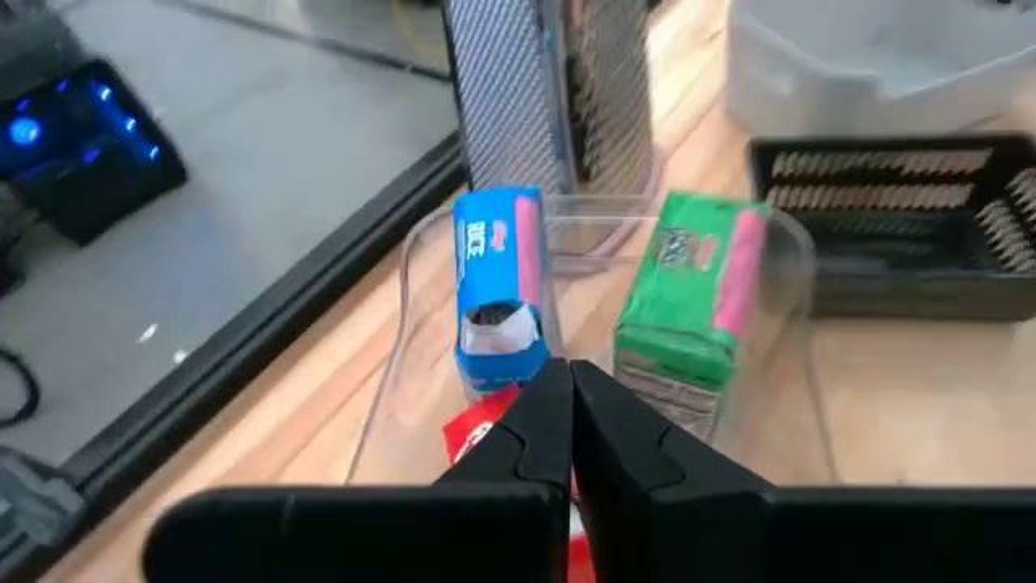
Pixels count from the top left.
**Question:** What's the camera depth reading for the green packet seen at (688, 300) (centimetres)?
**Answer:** 16.8cm

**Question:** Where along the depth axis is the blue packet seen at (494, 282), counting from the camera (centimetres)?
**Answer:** 17.6cm

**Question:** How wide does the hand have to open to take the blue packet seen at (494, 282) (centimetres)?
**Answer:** 3.0cm

